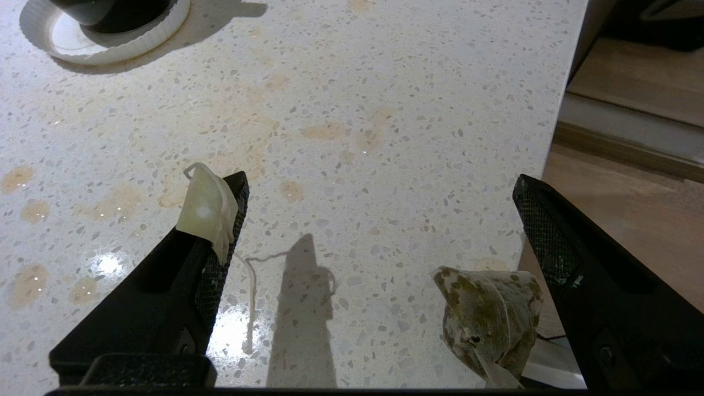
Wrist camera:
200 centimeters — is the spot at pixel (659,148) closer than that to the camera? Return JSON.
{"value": true}
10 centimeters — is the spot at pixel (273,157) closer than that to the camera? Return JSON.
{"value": false}
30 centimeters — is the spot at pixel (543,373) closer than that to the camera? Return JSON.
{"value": false}
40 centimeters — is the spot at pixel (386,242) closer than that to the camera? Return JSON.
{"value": true}
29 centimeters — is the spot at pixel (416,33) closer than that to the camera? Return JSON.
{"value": true}
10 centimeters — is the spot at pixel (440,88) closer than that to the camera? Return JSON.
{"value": false}
